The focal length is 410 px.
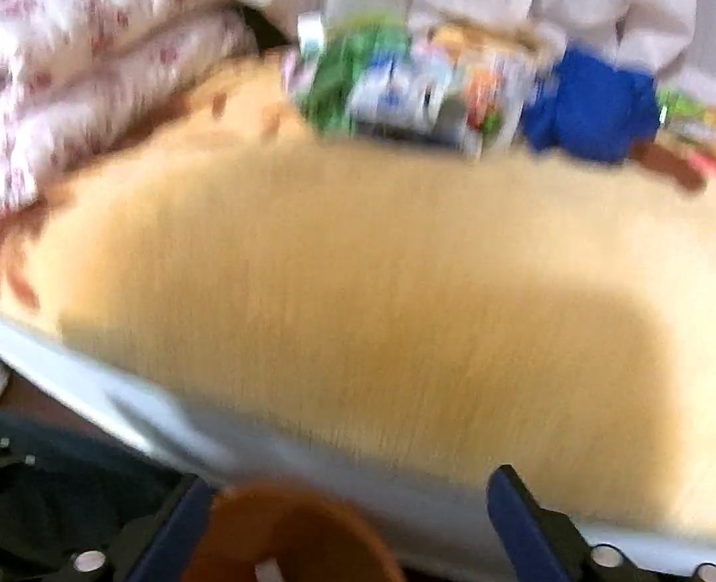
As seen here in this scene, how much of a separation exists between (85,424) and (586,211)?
2.952ft

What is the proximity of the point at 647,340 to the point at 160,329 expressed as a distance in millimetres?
197

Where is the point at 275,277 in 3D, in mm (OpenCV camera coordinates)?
(-33, -6, 163)

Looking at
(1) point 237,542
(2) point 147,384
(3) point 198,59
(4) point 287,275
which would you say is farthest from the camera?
(3) point 198,59

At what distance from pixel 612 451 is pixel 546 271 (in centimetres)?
6.8

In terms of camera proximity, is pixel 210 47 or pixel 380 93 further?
pixel 210 47

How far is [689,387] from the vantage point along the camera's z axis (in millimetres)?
101

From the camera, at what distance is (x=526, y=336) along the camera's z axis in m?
0.124

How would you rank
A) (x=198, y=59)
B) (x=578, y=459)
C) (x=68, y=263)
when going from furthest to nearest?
(x=198, y=59), (x=68, y=263), (x=578, y=459)

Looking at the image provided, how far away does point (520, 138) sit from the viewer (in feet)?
0.907

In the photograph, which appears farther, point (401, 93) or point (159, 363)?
point (401, 93)

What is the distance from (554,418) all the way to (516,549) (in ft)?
0.154

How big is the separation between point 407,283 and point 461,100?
0.170m

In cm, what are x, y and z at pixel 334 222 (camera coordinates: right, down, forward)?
(-1.0, -3.0, 18.0)

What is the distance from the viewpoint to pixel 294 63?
0.275 m

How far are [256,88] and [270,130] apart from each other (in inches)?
5.23

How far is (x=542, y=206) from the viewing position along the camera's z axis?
0.174 meters

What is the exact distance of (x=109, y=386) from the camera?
41.0 centimetres

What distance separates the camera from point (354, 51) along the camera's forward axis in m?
0.307

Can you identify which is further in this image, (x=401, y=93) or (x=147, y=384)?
(x=401, y=93)

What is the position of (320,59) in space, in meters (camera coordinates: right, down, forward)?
(-0.027, -0.184, 0.284)

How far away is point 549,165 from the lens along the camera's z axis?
258 mm

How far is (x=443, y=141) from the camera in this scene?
0.826 feet
